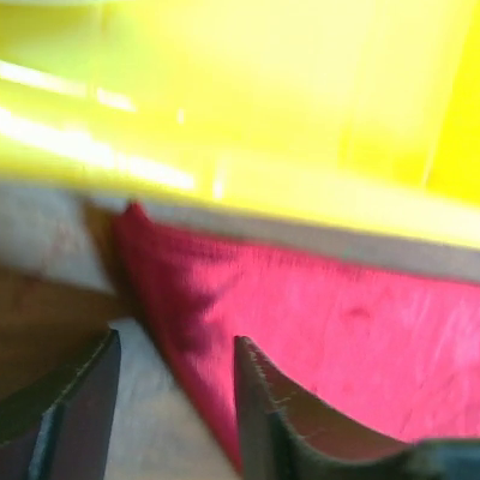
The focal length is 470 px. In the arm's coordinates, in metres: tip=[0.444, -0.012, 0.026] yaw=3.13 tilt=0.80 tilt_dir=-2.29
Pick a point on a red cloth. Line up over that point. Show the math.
Red cloth: pixel (424, 358)
Where the gripper would land: (154, 332)
Offset right in the picture ≈ 0.182 m
Offset up in the picture ≈ -0.061 m
Picture right, in the arm's axes = (cos(yaw), sin(yaw)) = (cos(3.13), sin(3.13)) = (-1.000, 0.012)
Picture up, in the arm's axes = (-sin(yaw), cos(yaw)) = (-0.012, -1.000)
Move = offset right × picture right + offset up × picture up = 0.182 × (-1.000, 0.012) + (-0.061) × (-0.012, -1.000) = (-0.181, 0.063) m
New position = tip + move = (0.444, -0.012) + (-0.181, 0.063) = (0.263, 0.051) m
Length of the move = √((-0.181)² + 0.063²) = 0.192 m
Lined up before moving (within 0.02 m)? 0.192 ≥ 0.02, so no
